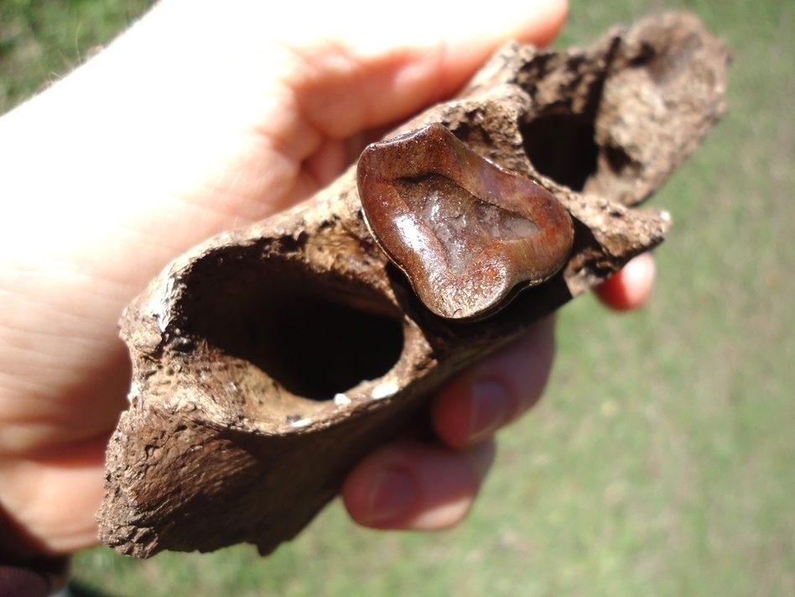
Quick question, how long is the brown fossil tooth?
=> About 3.3 cm.
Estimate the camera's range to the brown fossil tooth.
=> About 15.2 cm.
